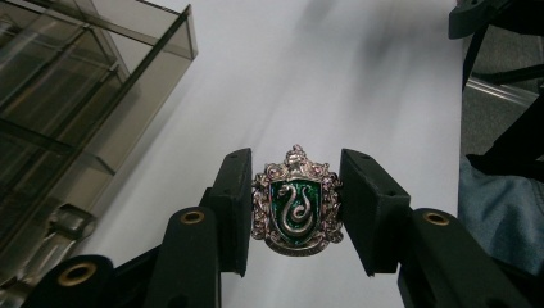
> Compute the depth of the surface at <407, 159> in camera coordinates. Measure in cm. Roughly is fine. Reply in plain English.
It's 22 centimetres away.
> Tell me the distance from the viewpoint to the surface at <181, 285>. Measure in cm. Roughly is fine. Reply in plain English.
The camera is 5 centimetres from the surface at <181, 285>.
> Estimate the camera's range to the surface at <300, 176>. Measure in cm. Roughly is fine. Reply in plain English.
Somewhere near 8 centimetres.
> Length of the straight line joining the surface at <144, 179> and the surface at <507, 177>? Measure in cm. Roughly is fine. Reply in plain English.
The distance is about 39 centimetres.
